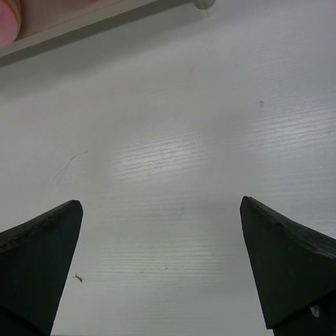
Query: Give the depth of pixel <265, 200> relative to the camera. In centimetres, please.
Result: Roughly 27.6 cm.
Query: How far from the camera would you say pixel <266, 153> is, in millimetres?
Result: Approximately 276 mm.
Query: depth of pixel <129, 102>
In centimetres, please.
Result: About 32.0 cm.
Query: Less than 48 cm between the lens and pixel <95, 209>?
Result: yes
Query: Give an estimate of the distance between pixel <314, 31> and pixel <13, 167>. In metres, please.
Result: Looks like 0.386 m.
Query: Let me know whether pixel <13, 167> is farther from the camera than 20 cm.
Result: yes
